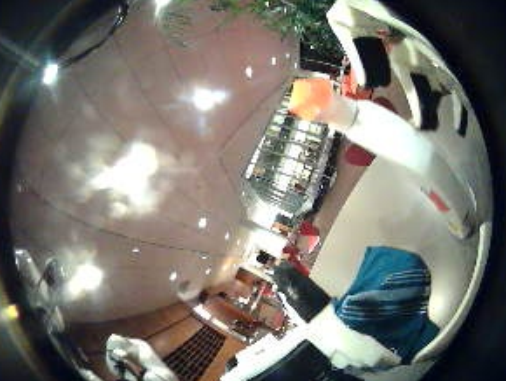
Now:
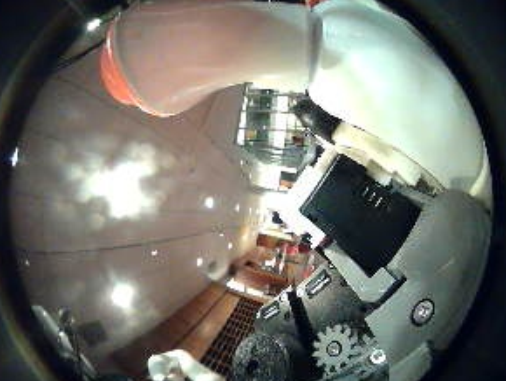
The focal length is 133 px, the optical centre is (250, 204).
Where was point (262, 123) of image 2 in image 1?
[272, 164]
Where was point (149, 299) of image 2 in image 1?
[114, 293]
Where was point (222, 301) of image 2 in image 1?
[184, 322]
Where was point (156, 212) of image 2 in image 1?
[151, 214]
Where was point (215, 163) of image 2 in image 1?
[219, 188]
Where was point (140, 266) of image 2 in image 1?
[118, 258]
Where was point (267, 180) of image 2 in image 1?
[262, 218]
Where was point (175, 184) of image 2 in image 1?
[177, 195]
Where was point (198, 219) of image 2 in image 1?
[186, 235]
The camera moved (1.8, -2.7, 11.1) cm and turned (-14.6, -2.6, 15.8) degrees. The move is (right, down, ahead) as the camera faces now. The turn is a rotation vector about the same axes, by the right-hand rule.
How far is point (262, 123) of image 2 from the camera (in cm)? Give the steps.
Match in image 1: (272, 164)
Lens distortion: too large to triangulate
Estimated depth ≈ 423.7 cm
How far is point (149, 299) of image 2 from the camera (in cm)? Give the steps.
Match in image 1: (114, 293)
Lens distortion: too large to triangulate
Estimated depth ≈ 192.7 cm
